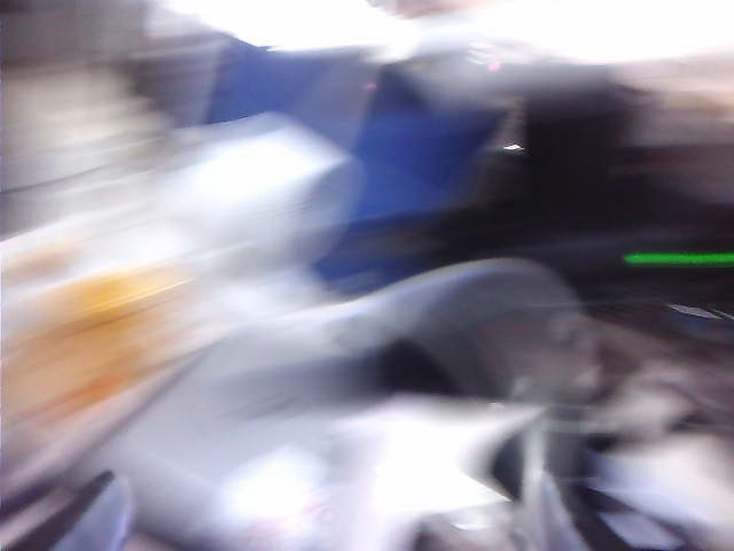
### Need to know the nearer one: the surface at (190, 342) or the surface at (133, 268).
surface at (133, 268)

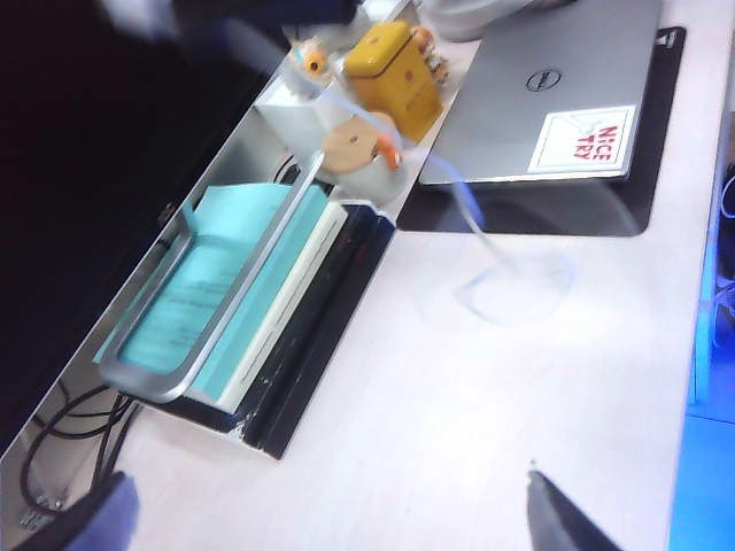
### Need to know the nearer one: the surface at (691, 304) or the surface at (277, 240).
surface at (691, 304)

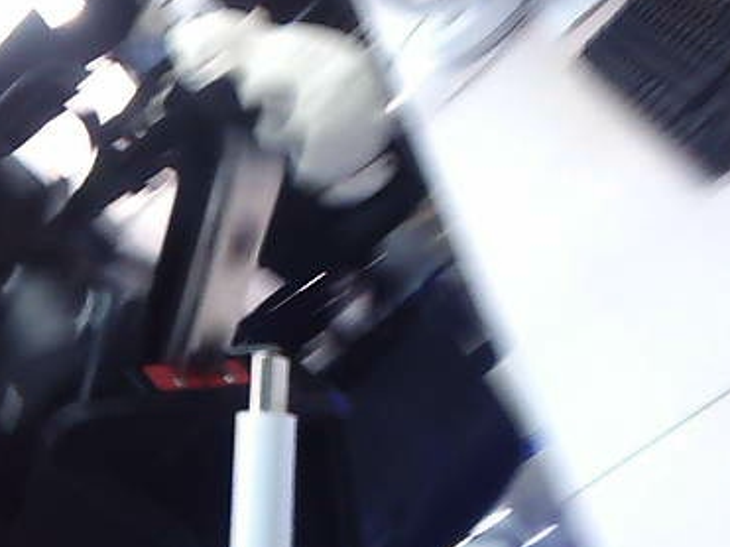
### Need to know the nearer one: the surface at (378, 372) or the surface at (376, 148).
surface at (378, 372)

